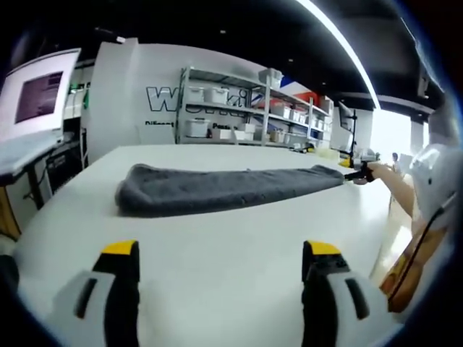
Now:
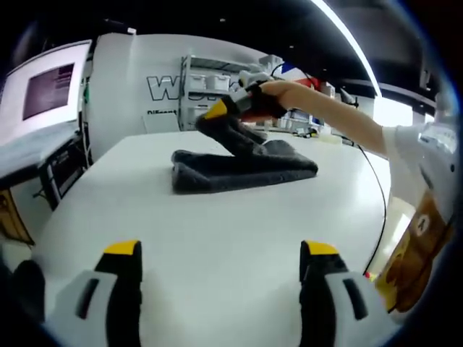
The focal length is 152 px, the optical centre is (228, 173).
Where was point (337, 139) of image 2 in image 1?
[335, 154]
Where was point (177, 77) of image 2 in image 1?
[176, 89]
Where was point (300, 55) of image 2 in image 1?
[299, 68]
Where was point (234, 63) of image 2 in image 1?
[233, 77]
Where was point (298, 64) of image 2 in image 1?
[297, 78]
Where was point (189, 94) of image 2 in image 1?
[187, 106]
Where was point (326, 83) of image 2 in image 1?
[325, 97]
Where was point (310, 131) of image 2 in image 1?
[307, 146]
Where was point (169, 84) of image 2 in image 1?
[168, 95]
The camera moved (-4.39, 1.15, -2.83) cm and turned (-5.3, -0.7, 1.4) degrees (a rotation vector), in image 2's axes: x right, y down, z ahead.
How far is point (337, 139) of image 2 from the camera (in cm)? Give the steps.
Match in image 1: (335, 154)
Lens distortion: too large to triangulate
Depth by eye ≈ 131.1 cm
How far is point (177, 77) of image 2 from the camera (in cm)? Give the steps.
Match in image 1: (176, 89)
Lens distortion: too large to triangulate
Depth by eye ≈ 217.8 cm
